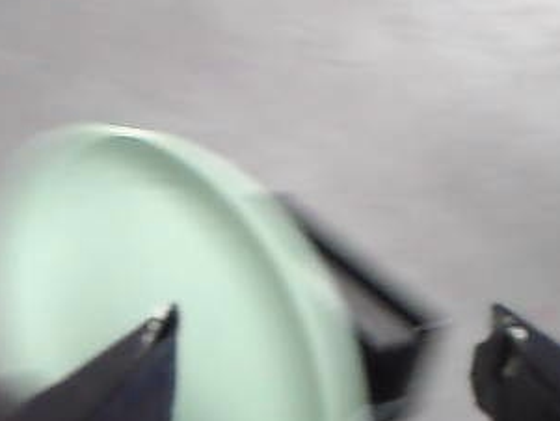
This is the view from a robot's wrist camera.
### What depth would a depth sensor at the camera report for pixel (240, 366) in cm? Tell me briefly.
Pixel (240, 366) has a depth from the camera of 35.0 centimetres.

### In terms of distance from the camera, does pixel (278, 379) exceed pixel (2, 172)?
no

### Is it more than 50 centimetres from the camera to pixel (200, 380)?
no

### depth from camera for pixel (291, 122)
(in cm) Tell me briefly.
The distance between the lens and pixel (291, 122) is 61.5 centimetres.

